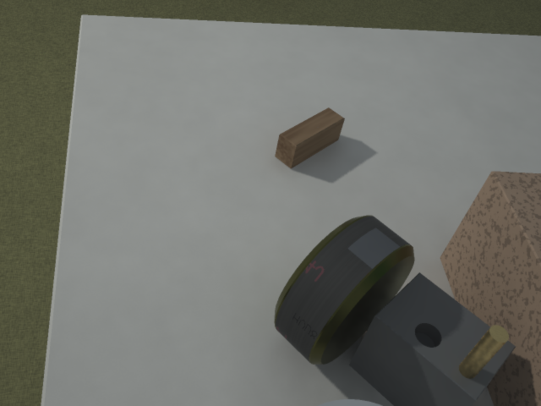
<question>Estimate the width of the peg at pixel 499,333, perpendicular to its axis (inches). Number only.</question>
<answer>0.3</answer>
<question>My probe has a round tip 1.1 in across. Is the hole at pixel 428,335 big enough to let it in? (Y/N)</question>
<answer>N</answer>
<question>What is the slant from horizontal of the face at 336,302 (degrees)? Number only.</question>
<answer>45</answer>
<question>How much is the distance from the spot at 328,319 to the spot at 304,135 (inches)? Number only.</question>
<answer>7.6</answer>
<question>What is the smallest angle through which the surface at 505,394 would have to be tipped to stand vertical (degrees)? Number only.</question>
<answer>0</answer>
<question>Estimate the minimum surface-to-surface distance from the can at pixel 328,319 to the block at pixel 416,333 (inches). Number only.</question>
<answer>0.2</answer>
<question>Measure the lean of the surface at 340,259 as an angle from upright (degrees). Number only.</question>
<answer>66</answer>
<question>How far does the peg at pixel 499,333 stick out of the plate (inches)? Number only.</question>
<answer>1.4</answer>
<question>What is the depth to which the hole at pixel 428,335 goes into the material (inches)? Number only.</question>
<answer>0.4</answer>
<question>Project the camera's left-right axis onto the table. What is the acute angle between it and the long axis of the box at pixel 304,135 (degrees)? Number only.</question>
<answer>45</answer>
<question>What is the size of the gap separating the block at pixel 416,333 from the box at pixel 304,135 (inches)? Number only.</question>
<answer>5.8</answer>
